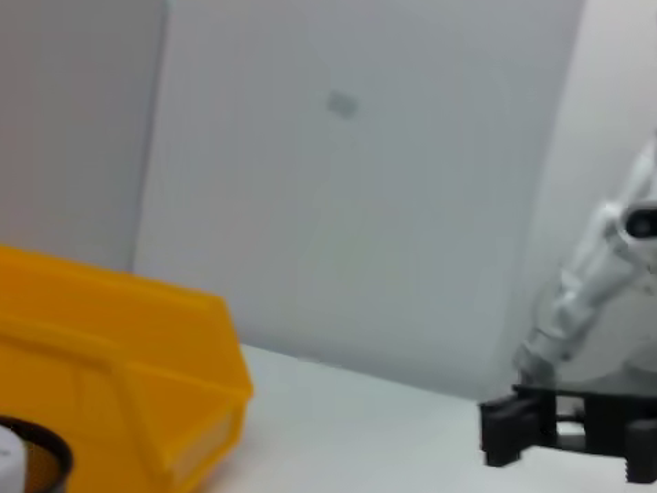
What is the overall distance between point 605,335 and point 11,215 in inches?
76.88

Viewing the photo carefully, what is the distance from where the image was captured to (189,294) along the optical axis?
1.838 ft

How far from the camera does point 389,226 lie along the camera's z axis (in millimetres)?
847

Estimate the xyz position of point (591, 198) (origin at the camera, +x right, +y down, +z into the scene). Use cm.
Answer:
(74.4, -13.3, 243.9)

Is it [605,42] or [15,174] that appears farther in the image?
[605,42]

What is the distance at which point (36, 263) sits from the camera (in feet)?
1.910

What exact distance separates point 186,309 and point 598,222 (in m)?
1.697

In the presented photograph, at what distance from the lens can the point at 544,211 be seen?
2482 millimetres

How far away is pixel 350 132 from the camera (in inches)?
33.05

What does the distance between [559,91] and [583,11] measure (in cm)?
7.2

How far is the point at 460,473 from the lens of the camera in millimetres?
637

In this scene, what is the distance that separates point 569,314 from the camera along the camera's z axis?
186.7cm

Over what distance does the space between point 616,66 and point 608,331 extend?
0.727m

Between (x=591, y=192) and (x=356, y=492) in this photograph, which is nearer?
(x=356, y=492)

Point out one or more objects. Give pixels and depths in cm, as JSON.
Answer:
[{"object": "yellow bin", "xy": [65, 372], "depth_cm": 44.3}]

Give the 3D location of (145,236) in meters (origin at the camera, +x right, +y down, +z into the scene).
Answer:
(-0.197, -0.011, 0.896)

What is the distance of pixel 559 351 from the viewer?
75.61 inches

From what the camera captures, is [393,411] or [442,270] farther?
[442,270]
